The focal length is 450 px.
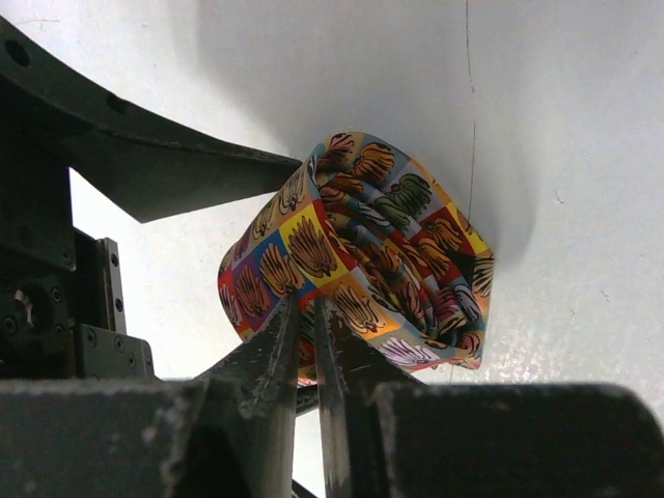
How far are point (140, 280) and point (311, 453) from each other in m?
0.190

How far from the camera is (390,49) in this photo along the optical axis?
15.5cm

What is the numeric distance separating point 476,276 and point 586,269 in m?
0.035

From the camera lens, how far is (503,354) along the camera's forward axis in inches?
7.05

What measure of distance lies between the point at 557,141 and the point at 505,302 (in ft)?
0.202

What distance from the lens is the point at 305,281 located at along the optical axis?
14.5 cm

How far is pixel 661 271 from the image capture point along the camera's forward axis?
135 millimetres

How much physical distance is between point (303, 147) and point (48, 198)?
0.102 metres

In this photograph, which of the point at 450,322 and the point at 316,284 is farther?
the point at 450,322

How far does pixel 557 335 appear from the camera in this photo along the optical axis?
163mm

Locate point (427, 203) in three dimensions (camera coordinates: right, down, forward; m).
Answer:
(0.035, -0.017, 0.166)

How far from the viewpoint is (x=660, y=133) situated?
0.122 m

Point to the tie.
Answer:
(361, 249)

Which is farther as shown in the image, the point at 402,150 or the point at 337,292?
the point at 402,150

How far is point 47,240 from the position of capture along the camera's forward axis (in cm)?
13.1

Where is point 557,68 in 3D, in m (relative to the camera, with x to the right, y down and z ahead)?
(0.063, -0.051, 0.129)

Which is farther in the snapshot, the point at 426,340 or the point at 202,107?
the point at 202,107

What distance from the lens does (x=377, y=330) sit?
0.473 ft
